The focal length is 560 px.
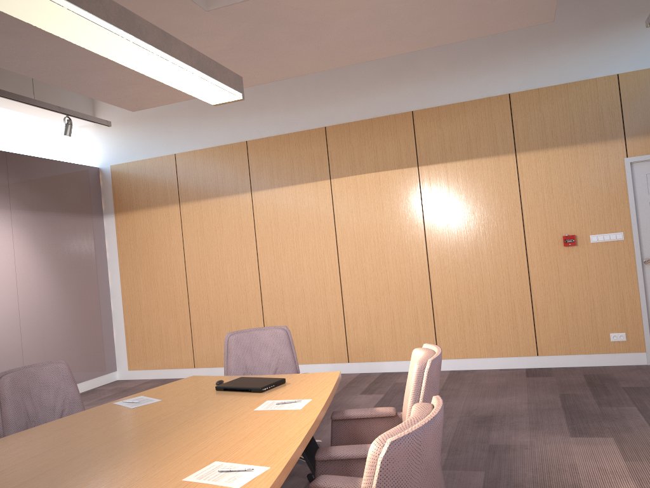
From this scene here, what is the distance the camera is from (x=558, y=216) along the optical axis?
20.0 feet

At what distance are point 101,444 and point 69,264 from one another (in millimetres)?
5650

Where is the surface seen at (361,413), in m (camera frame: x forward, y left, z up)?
(2.85, -0.18, -0.86)

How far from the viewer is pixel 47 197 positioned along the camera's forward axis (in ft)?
23.4

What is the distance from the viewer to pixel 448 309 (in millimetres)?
6475

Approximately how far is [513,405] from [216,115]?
5.06 meters

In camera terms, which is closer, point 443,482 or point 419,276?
point 443,482

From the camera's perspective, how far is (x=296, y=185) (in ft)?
23.2

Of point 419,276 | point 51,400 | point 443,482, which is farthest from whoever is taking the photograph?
point 419,276

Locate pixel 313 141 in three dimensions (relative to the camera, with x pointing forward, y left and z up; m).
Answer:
(7.00, 0.14, 1.27)

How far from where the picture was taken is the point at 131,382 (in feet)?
25.2

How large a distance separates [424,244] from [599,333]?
2069 mm

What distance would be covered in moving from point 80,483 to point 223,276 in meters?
5.59

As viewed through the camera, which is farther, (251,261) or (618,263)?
(251,261)

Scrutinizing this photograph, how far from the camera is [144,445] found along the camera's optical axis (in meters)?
2.22

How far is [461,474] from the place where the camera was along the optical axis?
350 cm

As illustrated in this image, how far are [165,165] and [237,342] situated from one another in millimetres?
4346

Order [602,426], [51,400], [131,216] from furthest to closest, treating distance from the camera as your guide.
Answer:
[131,216] → [602,426] → [51,400]

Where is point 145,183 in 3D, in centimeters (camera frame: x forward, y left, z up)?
(781, 249, 84)

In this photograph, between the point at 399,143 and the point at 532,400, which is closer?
the point at 532,400

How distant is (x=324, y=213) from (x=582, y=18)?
355 cm

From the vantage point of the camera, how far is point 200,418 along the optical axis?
8.35 ft

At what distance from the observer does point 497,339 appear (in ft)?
20.7
